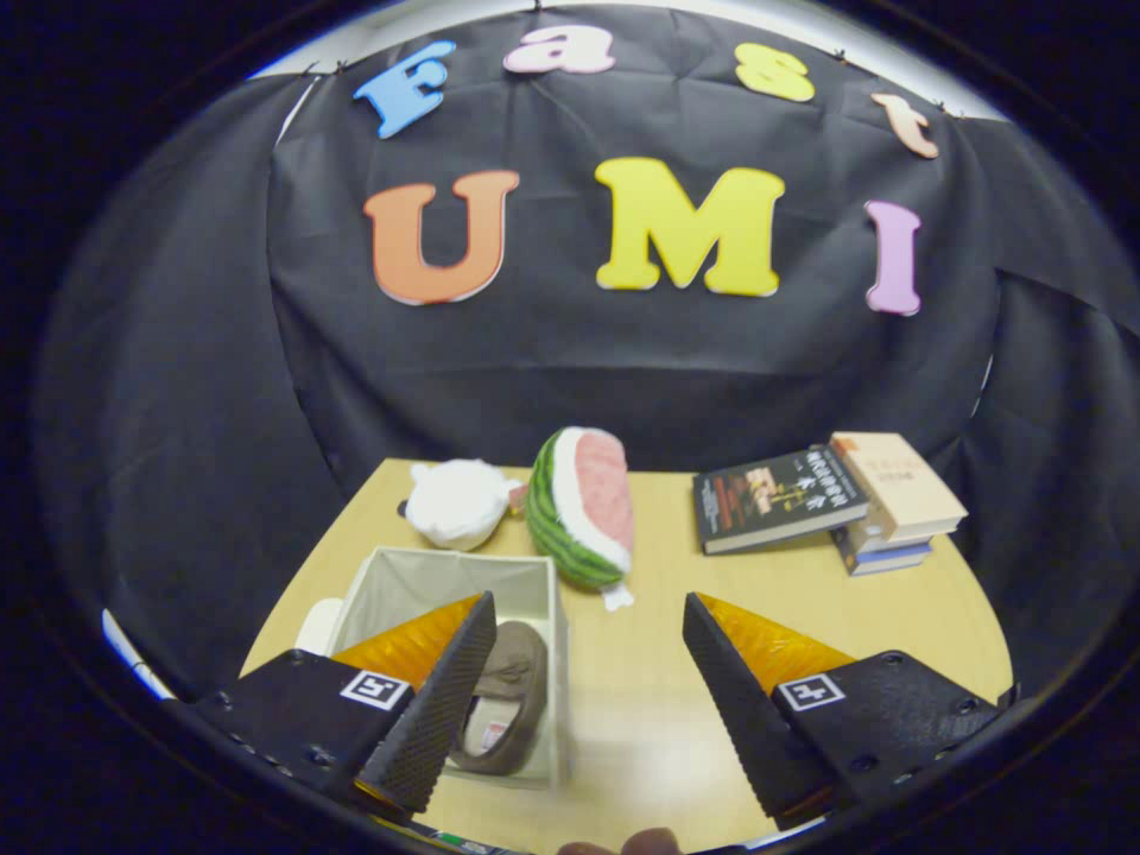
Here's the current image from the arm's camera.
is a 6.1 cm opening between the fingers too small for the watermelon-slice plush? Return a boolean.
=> True
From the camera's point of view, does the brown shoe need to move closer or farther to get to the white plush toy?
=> Farther
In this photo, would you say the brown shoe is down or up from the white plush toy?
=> Down
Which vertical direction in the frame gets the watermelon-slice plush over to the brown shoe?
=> Down
